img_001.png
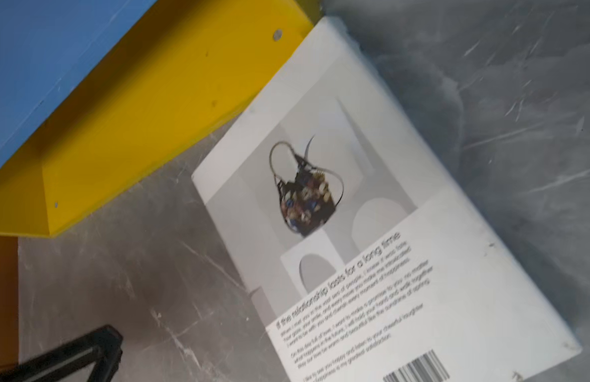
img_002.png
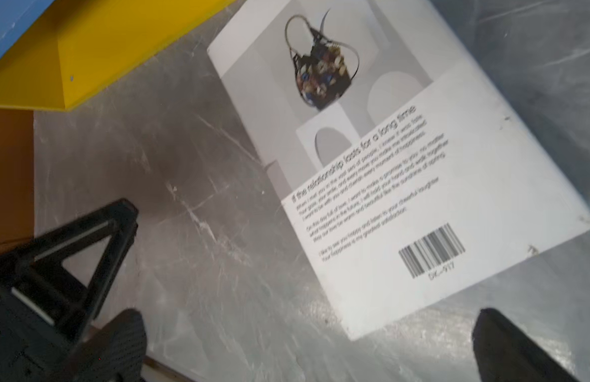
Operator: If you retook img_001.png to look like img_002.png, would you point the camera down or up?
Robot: Down
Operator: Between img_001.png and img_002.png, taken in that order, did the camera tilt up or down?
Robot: Down
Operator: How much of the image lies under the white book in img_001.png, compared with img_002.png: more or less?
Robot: Less
